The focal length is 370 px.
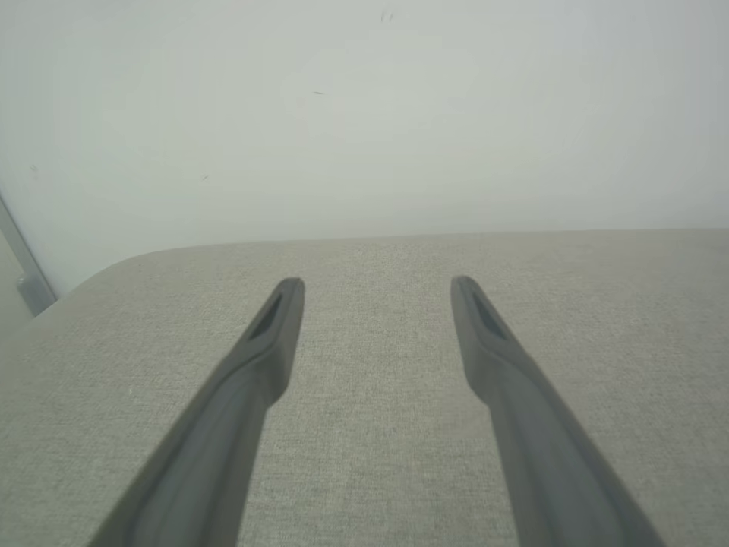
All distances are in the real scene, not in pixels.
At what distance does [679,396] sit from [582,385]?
0.194 feet

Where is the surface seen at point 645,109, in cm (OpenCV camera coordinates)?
(41.9, -24.4, 50.0)

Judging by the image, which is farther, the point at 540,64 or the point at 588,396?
the point at 540,64

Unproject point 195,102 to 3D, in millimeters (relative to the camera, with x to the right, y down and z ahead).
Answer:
(-259, -263, 573)

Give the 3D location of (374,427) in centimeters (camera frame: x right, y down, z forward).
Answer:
(0.7, 9.4, 22.9)

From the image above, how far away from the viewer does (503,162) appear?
22.27 inches

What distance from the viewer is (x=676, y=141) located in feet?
1.693

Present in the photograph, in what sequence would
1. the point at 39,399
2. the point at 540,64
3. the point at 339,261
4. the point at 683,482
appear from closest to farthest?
1. the point at 683,482
2. the point at 39,399
3. the point at 339,261
4. the point at 540,64

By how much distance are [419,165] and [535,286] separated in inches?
12.58

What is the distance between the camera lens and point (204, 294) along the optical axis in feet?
1.255

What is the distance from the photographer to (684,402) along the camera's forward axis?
0.212 m

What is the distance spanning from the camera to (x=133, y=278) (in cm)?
44.3

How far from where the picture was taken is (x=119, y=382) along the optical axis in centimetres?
28.7

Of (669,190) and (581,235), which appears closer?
(581,235)

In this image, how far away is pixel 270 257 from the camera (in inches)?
17.66

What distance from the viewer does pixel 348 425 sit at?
9.12 inches

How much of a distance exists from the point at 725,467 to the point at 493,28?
0.531 metres

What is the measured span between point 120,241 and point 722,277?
2.964ft

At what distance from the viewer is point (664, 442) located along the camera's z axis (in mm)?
195

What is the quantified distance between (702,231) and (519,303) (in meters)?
0.306

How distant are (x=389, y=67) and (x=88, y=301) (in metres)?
0.477

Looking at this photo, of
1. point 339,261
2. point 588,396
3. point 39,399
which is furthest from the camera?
point 339,261

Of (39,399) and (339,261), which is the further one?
(339,261)
